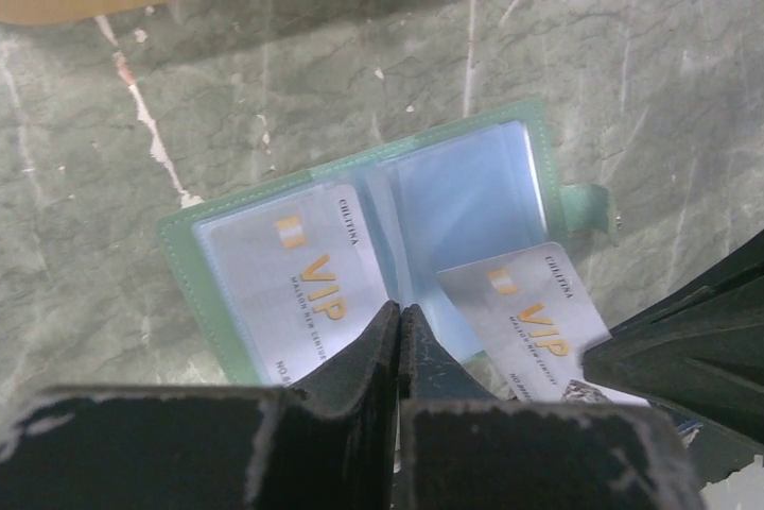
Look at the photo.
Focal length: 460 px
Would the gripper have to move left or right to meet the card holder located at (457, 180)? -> Right.
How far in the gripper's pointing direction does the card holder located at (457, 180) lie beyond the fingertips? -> 60 millimetres.
